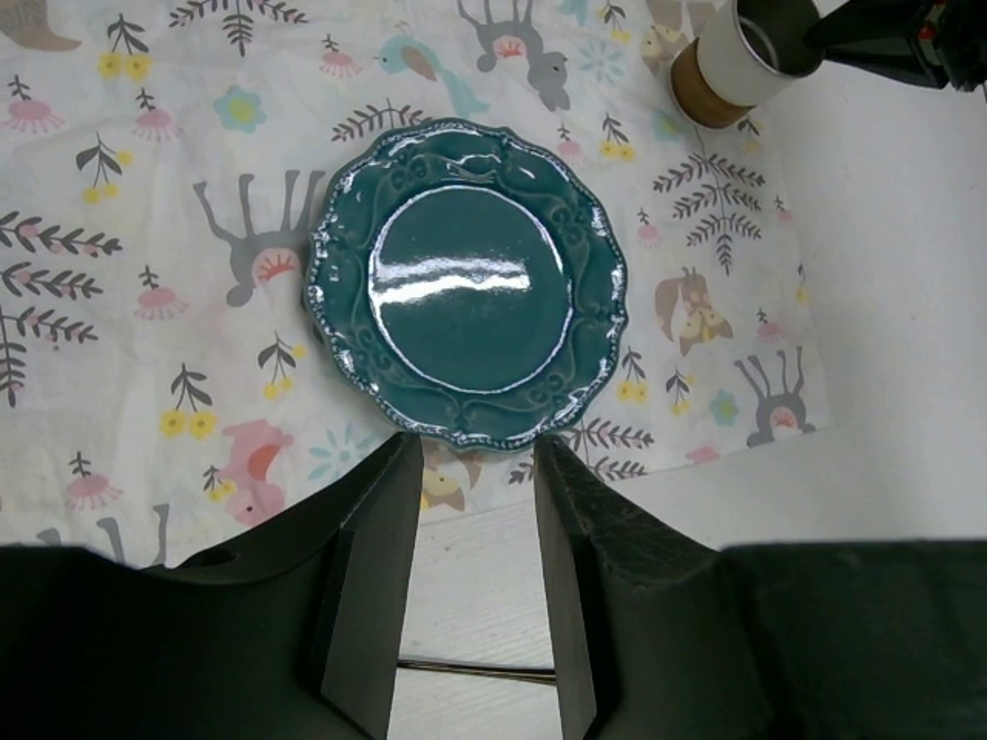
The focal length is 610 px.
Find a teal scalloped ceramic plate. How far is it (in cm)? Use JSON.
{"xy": [468, 278], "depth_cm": 37.8}
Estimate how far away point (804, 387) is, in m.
0.477
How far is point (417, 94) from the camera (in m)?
0.383
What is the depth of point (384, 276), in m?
0.357
